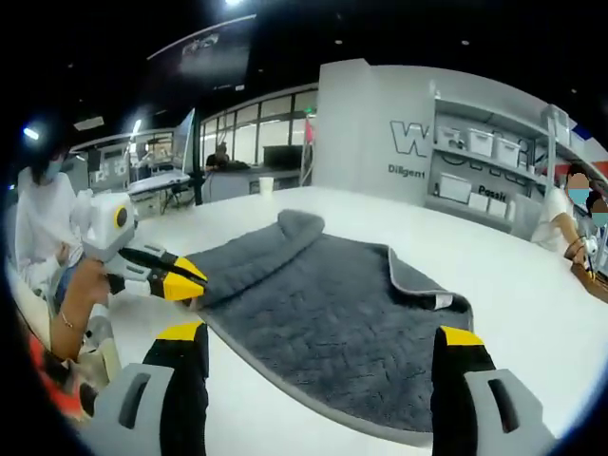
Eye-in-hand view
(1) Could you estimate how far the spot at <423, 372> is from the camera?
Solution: The spot at <423, 372> sits about 0.14 meters away.
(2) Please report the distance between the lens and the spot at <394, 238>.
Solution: Maybe 0.50 meters.
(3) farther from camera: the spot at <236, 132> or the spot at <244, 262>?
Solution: The spot at <236, 132> is more distant.
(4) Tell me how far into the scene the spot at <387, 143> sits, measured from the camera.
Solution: Its depth is about 2.40 meters.
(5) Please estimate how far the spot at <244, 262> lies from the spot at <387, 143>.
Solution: My estimate is 2.69 meters.
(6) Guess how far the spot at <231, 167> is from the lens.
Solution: The camera is 2.65 meters from the spot at <231, 167>.
